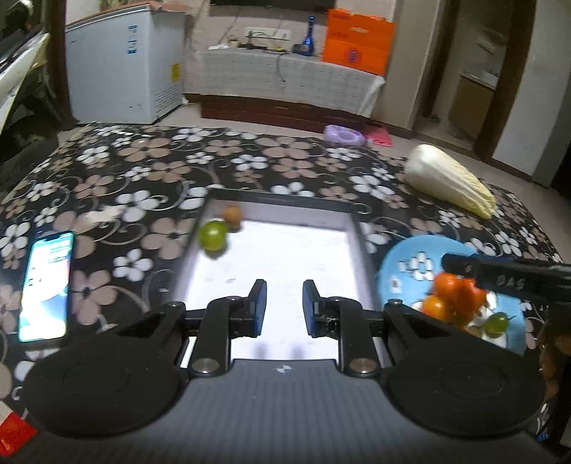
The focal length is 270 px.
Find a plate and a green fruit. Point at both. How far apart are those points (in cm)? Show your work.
Plate: at (411, 265), depth ≈ 28.8 cm
Green fruit: at (213, 234), depth ≈ 26.6 cm
Offset across the image ≈ 22.5 cm
Depth offset = 28.8 − 26.6 = 2.2 cm
Total distance = √(offset across the image² + depth offset²) = √(22.5² + 2.2²) = 22.6 cm
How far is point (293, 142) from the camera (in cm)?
52.2
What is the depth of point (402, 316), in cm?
8.3
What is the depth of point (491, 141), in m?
2.007
